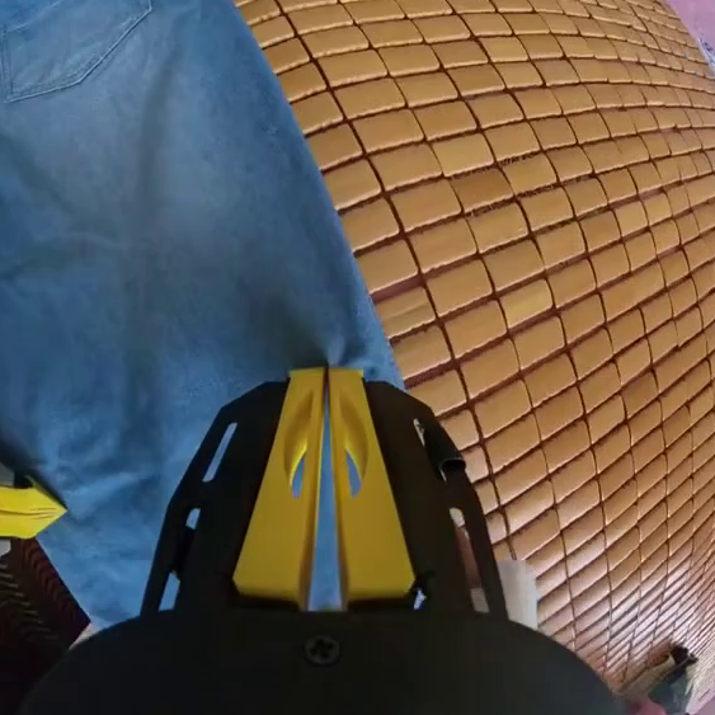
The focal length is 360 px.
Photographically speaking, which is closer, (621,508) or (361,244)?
(361,244)

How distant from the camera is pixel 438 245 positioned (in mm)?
230

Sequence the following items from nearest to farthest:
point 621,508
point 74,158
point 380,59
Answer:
point 74,158 < point 380,59 < point 621,508

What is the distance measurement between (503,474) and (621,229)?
23.9cm

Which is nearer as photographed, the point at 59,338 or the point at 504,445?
the point at 59,338

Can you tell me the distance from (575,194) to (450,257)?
139 millimetres

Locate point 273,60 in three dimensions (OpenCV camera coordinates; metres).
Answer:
(-0.056, -0.220, 0.206)

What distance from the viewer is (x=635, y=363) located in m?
0.273

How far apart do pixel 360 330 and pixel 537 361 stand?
14.5 cm

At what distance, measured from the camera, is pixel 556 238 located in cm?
24.9

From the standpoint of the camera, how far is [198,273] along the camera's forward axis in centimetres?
19.6

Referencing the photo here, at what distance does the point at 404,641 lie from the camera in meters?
0.044

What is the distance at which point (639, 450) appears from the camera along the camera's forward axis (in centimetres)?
28.0

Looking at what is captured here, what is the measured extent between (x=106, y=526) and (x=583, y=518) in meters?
0.393

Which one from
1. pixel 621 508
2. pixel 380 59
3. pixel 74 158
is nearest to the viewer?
pixel 74 158

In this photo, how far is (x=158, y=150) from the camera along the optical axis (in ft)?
0.601

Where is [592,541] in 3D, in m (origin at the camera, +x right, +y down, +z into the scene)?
(0.230, 0.172, 0.274)

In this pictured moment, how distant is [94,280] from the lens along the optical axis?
0.187 metres

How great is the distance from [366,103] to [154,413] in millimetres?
255

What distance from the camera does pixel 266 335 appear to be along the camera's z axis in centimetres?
20.4

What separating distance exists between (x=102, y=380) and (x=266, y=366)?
0.110 m

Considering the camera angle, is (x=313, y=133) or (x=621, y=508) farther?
(x=621, y=508)

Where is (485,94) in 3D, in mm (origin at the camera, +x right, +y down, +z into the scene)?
(108, -214, 238)
